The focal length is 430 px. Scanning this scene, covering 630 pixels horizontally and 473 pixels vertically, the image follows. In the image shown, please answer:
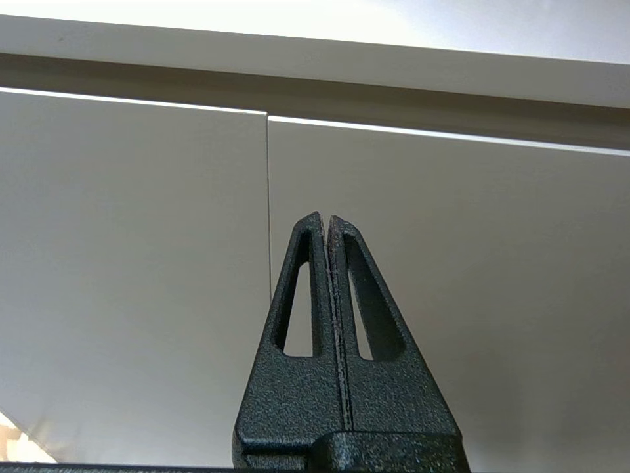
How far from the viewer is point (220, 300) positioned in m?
0.400

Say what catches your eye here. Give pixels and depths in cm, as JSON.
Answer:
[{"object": "cabinet doors", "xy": [66, 230], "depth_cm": 35.8}]

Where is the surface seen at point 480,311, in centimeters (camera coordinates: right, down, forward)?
(14.1, 6.4, 37.3)

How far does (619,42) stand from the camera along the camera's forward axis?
0.256 m

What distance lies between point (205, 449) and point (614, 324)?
1.943 feet

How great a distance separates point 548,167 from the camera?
0.275m

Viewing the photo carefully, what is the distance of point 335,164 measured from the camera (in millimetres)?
288

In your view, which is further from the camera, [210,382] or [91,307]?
[210,382]

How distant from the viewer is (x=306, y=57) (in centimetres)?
24.6

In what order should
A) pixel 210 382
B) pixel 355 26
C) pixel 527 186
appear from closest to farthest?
pixel 355 26 < pixel 527 186 < pixel 210 382

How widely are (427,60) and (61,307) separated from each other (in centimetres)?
42.8

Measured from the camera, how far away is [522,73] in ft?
0.798

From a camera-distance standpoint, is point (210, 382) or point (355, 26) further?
point (210, 382)

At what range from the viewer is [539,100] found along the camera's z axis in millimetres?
253

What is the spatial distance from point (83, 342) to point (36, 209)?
210 millimetres

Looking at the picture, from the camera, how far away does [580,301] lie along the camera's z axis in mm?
352

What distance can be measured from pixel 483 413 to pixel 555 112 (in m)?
0.364

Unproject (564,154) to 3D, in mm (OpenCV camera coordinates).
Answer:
(152, -50, 269)
